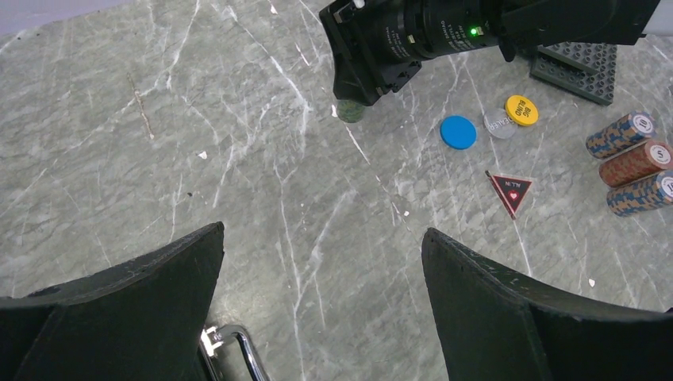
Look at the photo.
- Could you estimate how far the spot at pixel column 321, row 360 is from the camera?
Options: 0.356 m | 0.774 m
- 0.356 m
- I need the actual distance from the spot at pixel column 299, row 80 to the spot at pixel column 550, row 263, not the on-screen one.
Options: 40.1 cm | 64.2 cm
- 40.1 cm
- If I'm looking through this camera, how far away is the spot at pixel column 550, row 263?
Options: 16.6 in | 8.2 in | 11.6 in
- 16.6 in
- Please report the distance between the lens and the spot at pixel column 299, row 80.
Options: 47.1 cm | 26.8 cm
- 47.1 cm
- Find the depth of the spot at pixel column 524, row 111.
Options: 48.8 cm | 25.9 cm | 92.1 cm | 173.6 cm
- 48.8 cm
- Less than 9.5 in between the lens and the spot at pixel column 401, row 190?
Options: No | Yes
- No
